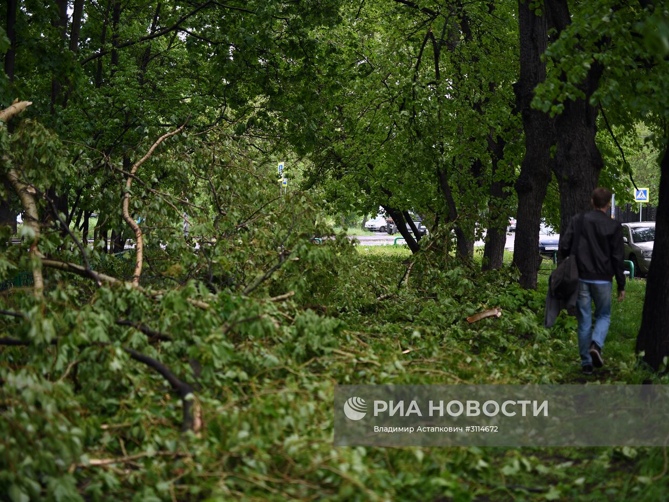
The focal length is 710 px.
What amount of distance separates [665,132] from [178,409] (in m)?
6.28

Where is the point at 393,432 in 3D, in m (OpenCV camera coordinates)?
(0.41, 1.25, 4.87)

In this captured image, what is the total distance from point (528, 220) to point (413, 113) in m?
3.57

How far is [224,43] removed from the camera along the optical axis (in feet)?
45.7

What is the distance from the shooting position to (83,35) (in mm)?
15277

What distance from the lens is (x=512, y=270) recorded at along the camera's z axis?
35.7 feet

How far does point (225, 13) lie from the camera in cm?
1454

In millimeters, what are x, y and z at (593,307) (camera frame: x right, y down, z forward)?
(3532, 768, 9636)

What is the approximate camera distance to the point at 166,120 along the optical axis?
14.5 metres

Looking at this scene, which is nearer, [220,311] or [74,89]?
[220,311]

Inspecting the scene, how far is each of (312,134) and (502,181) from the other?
13.5ft

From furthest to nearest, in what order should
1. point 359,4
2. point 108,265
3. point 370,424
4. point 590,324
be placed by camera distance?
point 359,4 > point 108,265 > point 590,324 > point 370,424

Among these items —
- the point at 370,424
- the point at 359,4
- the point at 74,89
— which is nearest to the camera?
the point at 370,424

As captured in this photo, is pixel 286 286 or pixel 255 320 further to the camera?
pixel 286 286

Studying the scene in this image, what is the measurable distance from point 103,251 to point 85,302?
96 cm

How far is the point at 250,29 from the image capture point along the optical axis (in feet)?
44.7

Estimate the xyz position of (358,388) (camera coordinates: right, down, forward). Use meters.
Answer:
(0.18, 1.05, 5.37)

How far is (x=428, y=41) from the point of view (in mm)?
17314

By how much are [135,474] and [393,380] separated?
214 centimetres

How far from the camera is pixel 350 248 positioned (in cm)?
884

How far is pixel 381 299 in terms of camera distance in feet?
32.9

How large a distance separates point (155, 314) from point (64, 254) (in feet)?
6.33

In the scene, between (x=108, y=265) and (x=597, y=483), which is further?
(x=108, y=265)
